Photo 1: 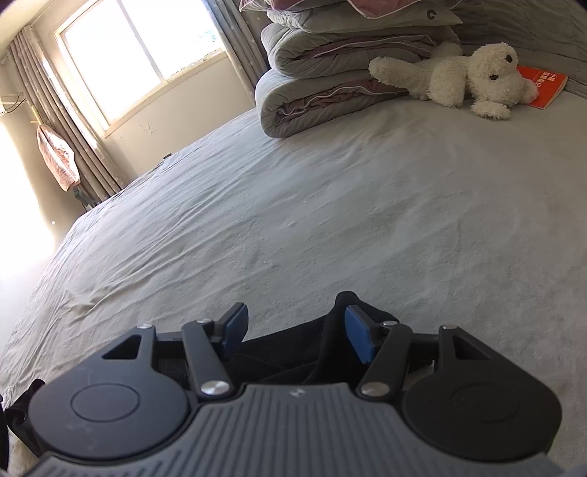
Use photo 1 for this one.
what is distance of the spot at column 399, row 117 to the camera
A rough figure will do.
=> 18 inches
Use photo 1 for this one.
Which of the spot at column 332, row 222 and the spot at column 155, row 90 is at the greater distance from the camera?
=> The spot at column 155, row 90
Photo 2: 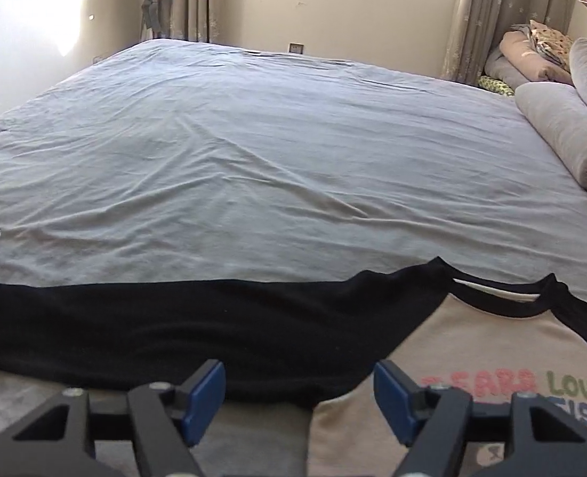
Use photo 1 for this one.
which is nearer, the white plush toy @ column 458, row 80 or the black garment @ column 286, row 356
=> The black garment
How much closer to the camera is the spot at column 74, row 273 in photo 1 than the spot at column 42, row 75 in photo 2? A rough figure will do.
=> 35 inches
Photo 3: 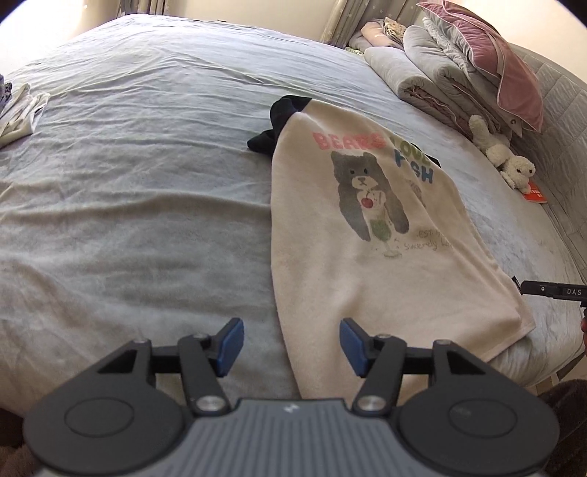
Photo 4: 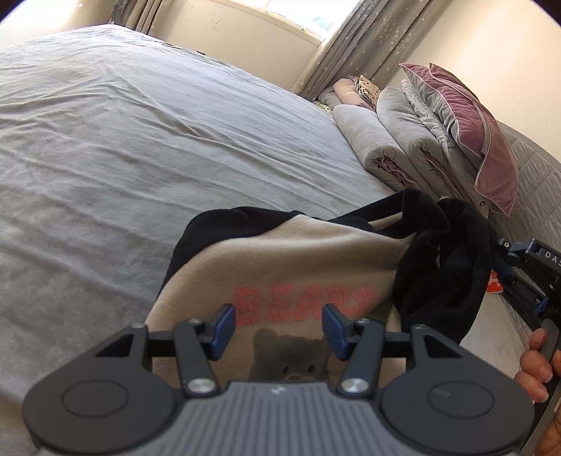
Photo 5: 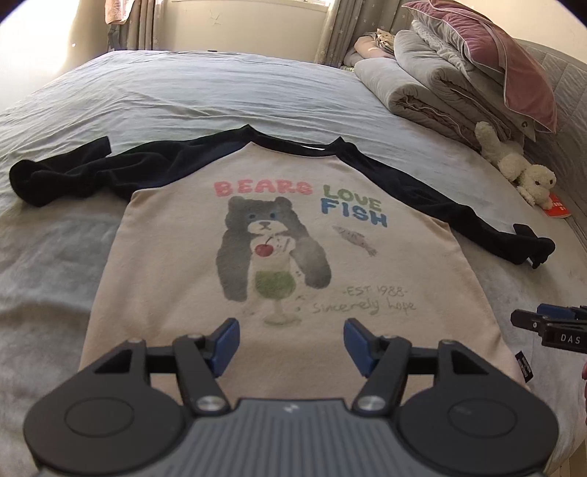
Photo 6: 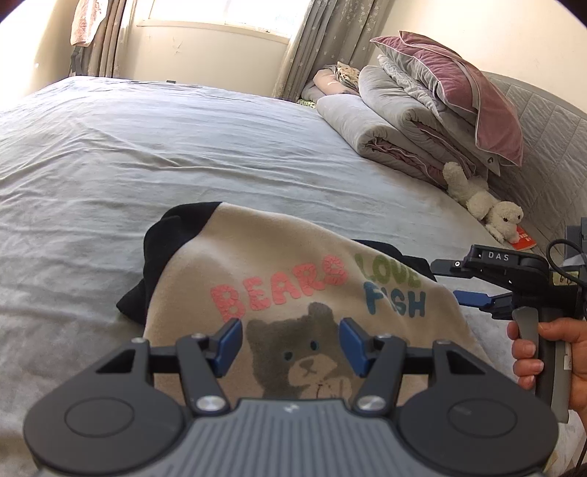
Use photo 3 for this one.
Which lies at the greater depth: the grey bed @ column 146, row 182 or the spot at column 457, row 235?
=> The spot at column 457, row 235
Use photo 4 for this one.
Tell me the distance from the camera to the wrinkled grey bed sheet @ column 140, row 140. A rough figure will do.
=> 12 inches
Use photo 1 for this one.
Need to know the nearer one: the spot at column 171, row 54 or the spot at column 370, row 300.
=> The spot at column 370, row 300
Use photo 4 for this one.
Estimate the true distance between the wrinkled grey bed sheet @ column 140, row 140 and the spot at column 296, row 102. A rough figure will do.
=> 39 inches
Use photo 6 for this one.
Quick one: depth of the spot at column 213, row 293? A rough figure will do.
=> 7 inches
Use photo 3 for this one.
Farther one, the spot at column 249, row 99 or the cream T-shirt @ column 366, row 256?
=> The spot at column 249, row 99
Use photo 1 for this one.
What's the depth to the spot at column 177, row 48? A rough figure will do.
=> 72 inches
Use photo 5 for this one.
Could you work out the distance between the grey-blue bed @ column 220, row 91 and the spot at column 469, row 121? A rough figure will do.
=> 30 inches
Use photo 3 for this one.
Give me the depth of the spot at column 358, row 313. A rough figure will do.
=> 9 inches
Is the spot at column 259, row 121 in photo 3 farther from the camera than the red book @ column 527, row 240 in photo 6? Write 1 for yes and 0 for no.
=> 0
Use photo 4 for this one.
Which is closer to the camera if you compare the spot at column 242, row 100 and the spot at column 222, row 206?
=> The spot at column 222, row 206
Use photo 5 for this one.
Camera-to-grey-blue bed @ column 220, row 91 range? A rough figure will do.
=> 22 inches
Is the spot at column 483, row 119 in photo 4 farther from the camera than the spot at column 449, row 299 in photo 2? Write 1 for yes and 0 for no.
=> 1
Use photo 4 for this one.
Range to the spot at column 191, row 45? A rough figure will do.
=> 68 inches
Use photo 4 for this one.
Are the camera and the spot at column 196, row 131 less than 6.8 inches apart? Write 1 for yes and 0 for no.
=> 0
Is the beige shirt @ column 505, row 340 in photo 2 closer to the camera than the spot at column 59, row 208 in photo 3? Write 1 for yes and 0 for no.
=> 0
